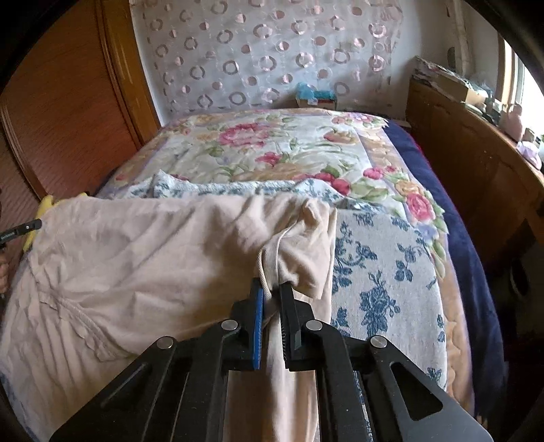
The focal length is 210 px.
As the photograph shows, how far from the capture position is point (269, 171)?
0.745m

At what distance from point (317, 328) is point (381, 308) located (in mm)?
140

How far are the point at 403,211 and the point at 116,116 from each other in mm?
1401

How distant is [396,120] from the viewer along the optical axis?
146.8 centimetres

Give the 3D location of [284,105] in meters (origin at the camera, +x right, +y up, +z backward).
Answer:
(0.122, 1.130, -1.643)

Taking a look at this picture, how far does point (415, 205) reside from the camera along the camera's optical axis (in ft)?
1.918

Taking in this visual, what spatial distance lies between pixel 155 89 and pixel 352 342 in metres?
2.367

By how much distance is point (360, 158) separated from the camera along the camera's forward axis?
77.3 centimetres

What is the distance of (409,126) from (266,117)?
1272 mm

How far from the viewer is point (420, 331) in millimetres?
152

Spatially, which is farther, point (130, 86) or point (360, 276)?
point (130, 86)

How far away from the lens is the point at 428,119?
1.083 meters

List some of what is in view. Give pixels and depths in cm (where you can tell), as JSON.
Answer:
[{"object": "wooden cabinet", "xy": [476, 163]}, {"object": "blue-flowered white towel", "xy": [374, 272], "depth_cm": 20.2}]

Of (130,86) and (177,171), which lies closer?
(177,171)

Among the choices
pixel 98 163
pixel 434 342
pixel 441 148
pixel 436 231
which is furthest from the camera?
pixel 441 148

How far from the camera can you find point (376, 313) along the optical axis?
17.5 centimetres

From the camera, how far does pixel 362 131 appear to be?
923mm

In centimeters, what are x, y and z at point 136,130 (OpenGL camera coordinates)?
(-80.6, 61.7, -97.7)
